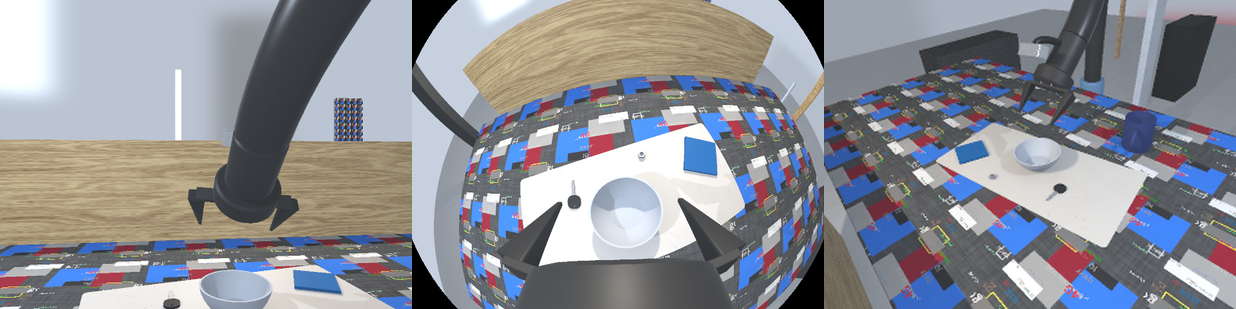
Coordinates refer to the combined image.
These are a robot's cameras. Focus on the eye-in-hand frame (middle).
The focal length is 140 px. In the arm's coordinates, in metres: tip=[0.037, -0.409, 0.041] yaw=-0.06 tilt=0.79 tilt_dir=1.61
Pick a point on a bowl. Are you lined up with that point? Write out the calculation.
Bowl: at (626, 212)
Going straight down, the gripper lands at: (626, 211)
Offset right in the image: about -0.002 m
Offset up in the image: about 0.000 m
Image right, in the arm's axes = (cos(yaw), sin(yaw)) = (cos(-0.06), sin(-0.06)) = (0.998, -0.060)
Image up, in the arm's axes = (-sin(yaw), cos(yaw)) = (0.060, 0.998)
Move = offset right * image right + offset up * image up = -0.002 * (0.998, -0.060) + 0.000 * (0.060, 0.998) = (-0.002, 0.000) m
Target = tip + move = (0.037, -0.409) + (-0.002, 0.000) = (0.035, -0.409) m
Distance to move = sqrt((-0.002)^2 + 0.000^2) = 0.002 m
Lined up (within 0.02 m)? 0.002 < 0.02, so yes
